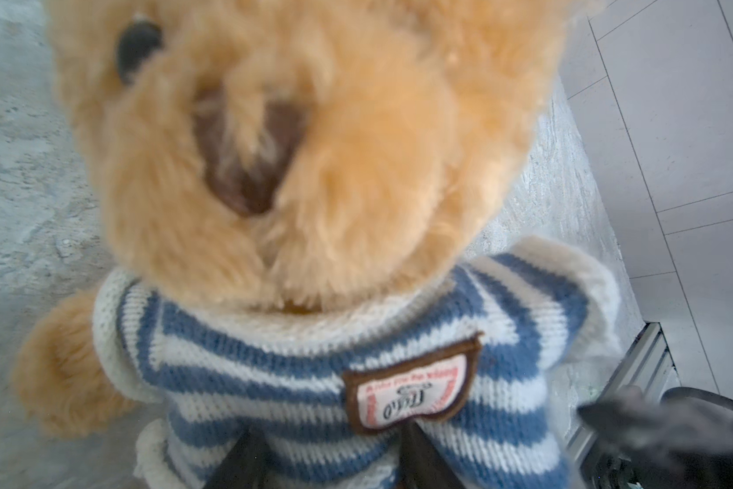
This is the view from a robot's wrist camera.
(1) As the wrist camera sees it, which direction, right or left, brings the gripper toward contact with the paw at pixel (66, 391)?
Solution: left
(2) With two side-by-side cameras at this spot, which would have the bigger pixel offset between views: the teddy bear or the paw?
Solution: the teddy bear
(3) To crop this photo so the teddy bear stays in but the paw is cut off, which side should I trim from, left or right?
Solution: left
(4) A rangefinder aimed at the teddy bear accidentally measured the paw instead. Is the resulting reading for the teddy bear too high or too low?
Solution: too high
